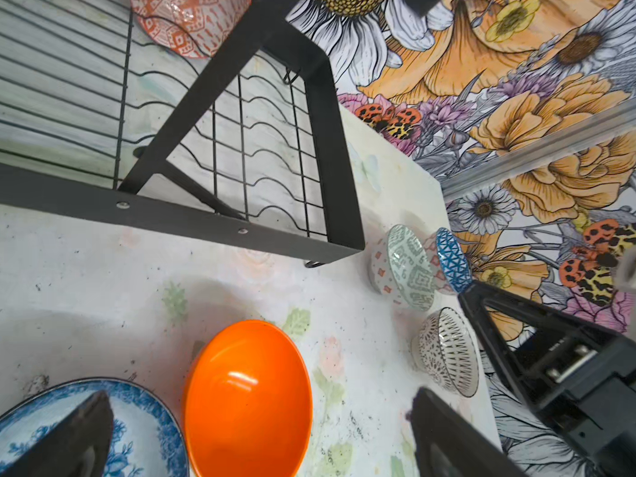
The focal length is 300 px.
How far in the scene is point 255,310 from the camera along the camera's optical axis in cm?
30.9

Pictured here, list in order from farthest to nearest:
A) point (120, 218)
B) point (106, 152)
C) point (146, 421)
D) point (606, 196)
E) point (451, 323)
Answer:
point (606, 196) > point (451, 323) > point (106, 152) > point (120, 218) > point (146, 421)

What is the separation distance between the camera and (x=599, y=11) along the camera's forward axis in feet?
1.734

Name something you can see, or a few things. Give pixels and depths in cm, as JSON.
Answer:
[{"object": "plain orange bowl", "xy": [248, 410], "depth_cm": 25.5}, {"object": "blue-white floral bowl", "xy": [141, 445], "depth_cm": 18.2}]

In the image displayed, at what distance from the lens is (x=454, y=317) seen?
1.720 feet

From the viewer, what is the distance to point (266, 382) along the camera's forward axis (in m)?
0.266

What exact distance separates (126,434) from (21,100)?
23.8 cm

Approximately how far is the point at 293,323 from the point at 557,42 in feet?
1.974

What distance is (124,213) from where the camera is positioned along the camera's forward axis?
0.642ft

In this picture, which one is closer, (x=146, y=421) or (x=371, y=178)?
(x=146, y=421)

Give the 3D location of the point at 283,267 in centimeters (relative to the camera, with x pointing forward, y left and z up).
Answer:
(35.6, 4.2, -3.1)

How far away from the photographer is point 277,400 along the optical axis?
26.4 centimetres

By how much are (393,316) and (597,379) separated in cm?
28.2

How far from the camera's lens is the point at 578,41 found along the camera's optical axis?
1.861 feet

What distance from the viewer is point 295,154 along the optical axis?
1.330ft

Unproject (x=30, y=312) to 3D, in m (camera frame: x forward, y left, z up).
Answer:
(0.172, 0.189, -0.046)

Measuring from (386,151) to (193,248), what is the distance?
1.647 feet

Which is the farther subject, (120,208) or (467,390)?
(467,390)
